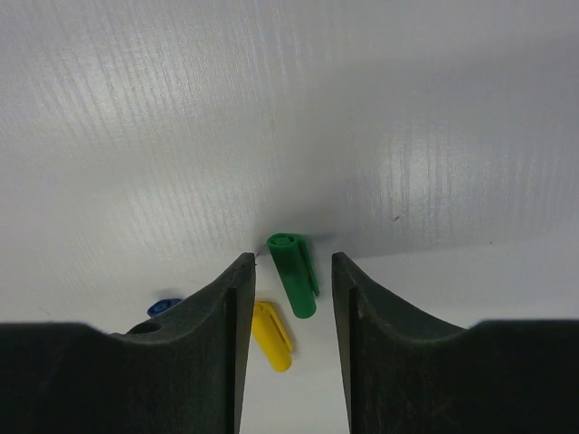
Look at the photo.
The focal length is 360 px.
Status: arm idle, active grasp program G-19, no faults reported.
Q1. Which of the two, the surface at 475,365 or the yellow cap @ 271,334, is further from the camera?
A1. I'd go with the yellow cap @ 271,334.

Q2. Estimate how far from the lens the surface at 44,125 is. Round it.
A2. The surface at 44,125 sits about 5 in away.

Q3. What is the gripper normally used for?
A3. Grasping and picking up objects

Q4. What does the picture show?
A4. Two black gripper fingers reach over a pale grey surface with a small green cap-like piece between them and yellow, blue and dark pieces nearby.

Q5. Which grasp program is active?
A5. G-19

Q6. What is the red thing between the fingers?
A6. The thing between the fingers is green, not red, and looks like a small pen cap.

